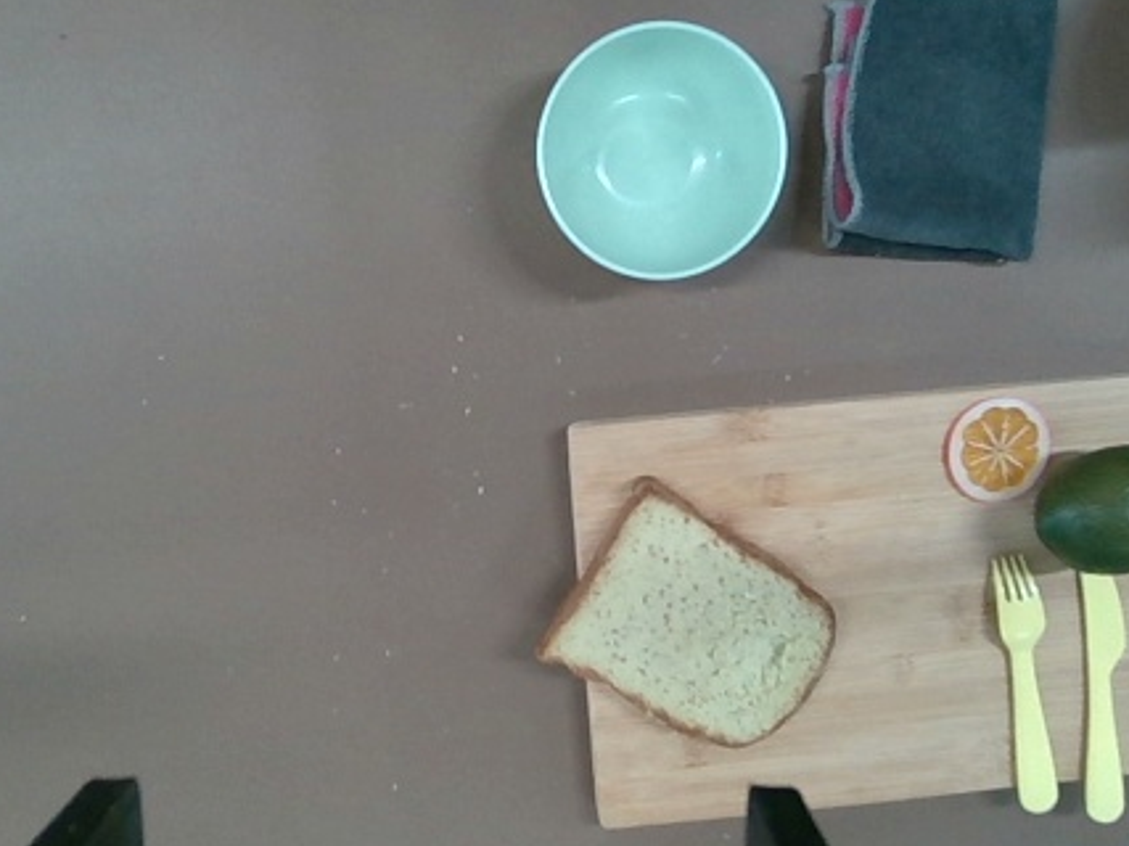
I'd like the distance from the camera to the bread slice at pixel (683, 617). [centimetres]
55.2 centimetres or so.
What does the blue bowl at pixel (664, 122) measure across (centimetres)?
Just about 12.0 centimetres.
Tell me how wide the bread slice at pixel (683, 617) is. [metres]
roughly 0.141 metres
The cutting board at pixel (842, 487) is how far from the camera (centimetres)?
56.1 centimetres from the camera.
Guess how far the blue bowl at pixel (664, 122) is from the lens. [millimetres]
519 millimetres or so.
